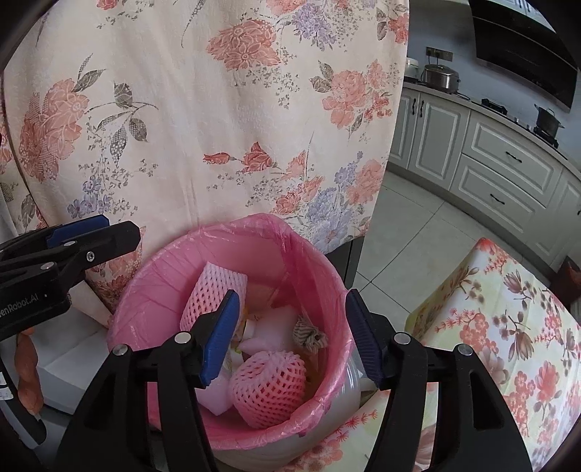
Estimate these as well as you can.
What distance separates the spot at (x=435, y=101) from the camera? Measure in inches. 40.9 inches
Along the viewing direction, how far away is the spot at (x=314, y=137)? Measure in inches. 12.8 inches
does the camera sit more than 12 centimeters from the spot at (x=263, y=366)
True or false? true
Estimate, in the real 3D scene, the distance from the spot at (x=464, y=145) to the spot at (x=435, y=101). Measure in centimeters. 35.0 centimeters
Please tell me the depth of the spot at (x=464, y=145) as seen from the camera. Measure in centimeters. 104.6 centimeters
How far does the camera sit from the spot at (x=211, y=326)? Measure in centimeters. 8.6 centimeters
